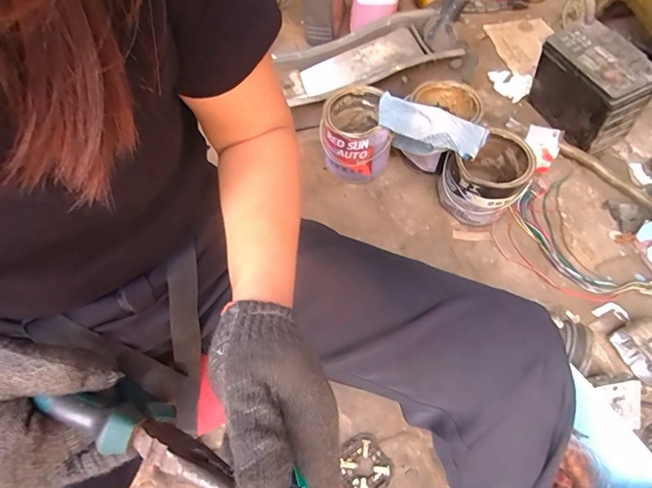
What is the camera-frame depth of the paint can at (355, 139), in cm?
97.1
